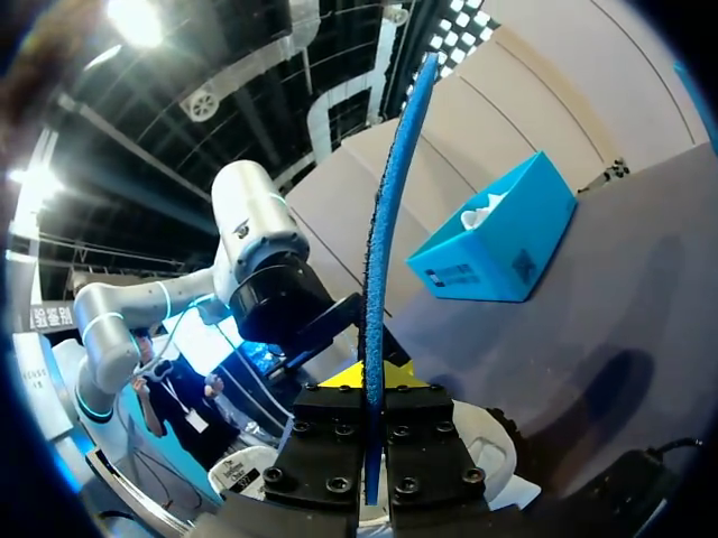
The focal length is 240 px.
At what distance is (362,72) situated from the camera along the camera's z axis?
361.4cm

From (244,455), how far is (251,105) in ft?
16.319

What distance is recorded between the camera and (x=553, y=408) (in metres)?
0.142

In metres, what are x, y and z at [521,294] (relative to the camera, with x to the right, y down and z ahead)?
(0.225, 0.029, 0.315)

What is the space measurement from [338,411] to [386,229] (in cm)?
6.3

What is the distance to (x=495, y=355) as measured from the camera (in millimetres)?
277

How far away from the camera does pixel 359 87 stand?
3.981m

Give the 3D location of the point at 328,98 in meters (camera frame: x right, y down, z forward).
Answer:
(-0.989, -3.729, 3.862)

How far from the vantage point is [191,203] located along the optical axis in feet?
12.563

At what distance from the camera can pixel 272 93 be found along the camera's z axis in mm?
3121

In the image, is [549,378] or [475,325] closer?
[549,378]

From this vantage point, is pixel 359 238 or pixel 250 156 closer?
pixel 359 238

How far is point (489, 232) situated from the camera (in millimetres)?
307

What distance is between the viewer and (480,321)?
0.379 metres

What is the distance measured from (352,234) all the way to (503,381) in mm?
1712

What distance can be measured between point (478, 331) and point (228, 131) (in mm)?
5064

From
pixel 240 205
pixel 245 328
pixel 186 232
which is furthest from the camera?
pixel 186 232

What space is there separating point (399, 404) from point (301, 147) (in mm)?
6073

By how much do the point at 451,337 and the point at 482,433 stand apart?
1.047ft

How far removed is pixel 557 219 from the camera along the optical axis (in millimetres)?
338

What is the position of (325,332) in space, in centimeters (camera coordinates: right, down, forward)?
(-4.4, 5.1, 20.6)

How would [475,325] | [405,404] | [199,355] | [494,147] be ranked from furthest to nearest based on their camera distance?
[494,147]
[199,355]
[475,325]
[405,404]

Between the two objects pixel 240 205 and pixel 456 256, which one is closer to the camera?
pixel 240 205
